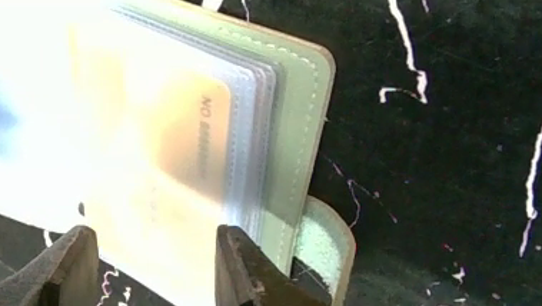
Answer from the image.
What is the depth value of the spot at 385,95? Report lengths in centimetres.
13.5

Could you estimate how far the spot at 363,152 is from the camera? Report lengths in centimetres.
14.5

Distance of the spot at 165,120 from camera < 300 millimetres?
yes

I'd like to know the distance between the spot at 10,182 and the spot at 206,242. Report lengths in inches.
3.4

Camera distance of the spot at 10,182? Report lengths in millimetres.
215

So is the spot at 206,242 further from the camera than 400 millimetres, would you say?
no

